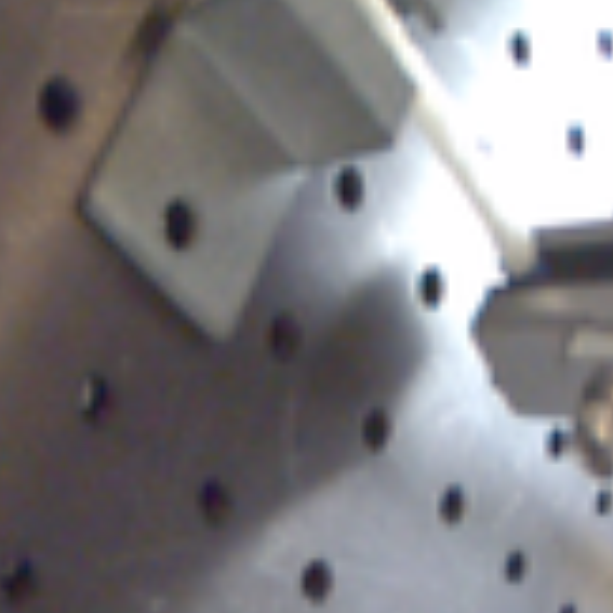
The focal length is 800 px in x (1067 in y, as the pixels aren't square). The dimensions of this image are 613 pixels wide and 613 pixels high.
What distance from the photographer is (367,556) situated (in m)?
0.15

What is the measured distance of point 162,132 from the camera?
0.12 metres

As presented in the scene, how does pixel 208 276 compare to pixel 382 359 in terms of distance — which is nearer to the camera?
pixel 208 276

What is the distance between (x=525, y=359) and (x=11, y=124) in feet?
0.28

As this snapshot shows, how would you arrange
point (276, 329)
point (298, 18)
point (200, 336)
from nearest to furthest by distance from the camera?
point (298, 18) < point (200, 336) < point (276, 329)

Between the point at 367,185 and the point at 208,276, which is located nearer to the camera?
the point at 208,276

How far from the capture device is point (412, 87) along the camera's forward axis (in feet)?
0.38

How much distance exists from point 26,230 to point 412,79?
0.194 ft

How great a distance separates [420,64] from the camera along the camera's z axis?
0.401ft

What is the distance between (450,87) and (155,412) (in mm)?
78

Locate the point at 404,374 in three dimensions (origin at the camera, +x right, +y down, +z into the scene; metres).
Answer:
(0.019, 0.010, 0.151)

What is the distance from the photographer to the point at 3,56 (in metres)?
0.11

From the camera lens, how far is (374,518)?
5.81 inches

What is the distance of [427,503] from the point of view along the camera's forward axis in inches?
6.10

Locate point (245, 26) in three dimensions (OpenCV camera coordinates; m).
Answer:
(-0.009, -0.030, 0.113)

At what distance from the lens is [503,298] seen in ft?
0.43

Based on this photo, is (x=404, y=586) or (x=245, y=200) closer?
(x=245, y=200)

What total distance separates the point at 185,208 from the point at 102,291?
1.8cm

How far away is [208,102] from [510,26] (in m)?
0.08

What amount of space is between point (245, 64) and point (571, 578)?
0.405 feet

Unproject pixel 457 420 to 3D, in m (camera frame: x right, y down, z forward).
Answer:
(0.031, 0.017, 0.159)

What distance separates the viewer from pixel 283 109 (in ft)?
0.41

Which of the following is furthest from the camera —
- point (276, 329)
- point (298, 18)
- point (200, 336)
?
point (276, 329)
